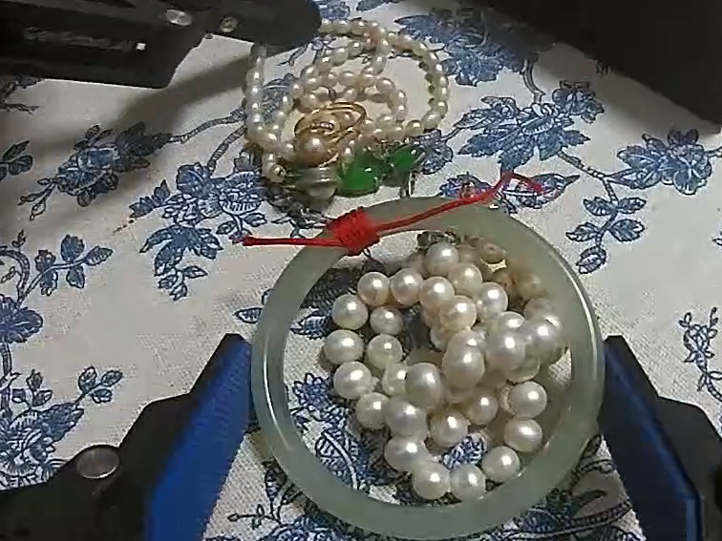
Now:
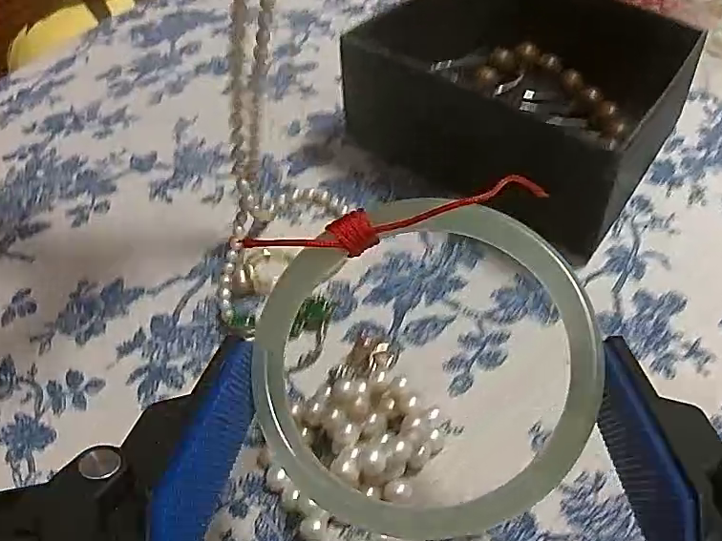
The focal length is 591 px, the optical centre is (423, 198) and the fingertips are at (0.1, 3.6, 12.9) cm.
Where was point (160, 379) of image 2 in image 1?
[186, 245]
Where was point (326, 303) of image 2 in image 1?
[414, 150]
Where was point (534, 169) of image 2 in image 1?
[663, 10]
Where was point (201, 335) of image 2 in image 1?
[245, 190]
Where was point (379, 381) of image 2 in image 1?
[490, 249]
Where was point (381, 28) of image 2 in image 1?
out of view
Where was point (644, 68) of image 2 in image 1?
out of view
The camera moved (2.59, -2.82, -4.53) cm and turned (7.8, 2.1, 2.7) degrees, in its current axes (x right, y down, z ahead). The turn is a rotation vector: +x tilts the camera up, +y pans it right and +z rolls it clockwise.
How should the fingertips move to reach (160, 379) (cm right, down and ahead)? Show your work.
Same point in image 1: (186, 245)
Lens distortion: too large to triangulate
Depth by eye: about 18.2 cm
Right of the camera: about -9.0 cm
Down from the camera: about 6.2 cm
From the fingertips = (right, down, depth) - fingertips = (-9.0, 6.2, 18.2) - (0.1, 3.6, 12.9) = (-9.1, 2.6, 5.3) cm
Between the fingers? no
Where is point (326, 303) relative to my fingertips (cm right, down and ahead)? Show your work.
Same point in image 1: (414, 150)
Lens distortion: small
Corrected for the turn = (414, 150) rotated by (-7.8, -2.1, -2.7) degrees = (392, 232)
Parallax in y = 232 - 303 = -71 px
Pixels from centre = 232 - 198 = 34 px
Depth = (focal length * move down - pixels from centre * move ahead) / parallax = (591 * (-2.82) - 34 * (-4.53)) / (-71) = (-1666.62 - (-154.02)) / (-71) = -1512.6 / (-71) = 21.3 cm
Right of the camera = (x - centre x) * depth / focal length = (326 - 423) * 21.3 / 591 = -3.5 cm
Down from the camera = (y - centre y) * depth / focal length = (303 - 198) * 21.3 / 591 = 3.8 cm
From the fingertips = (right, down, depth) - fingertips = (-3.5, 3.8, 21.3) - (0.1, 3.6, 12.9) = (-3.6, 0.2, 8.4) cm
Between the fingers? no
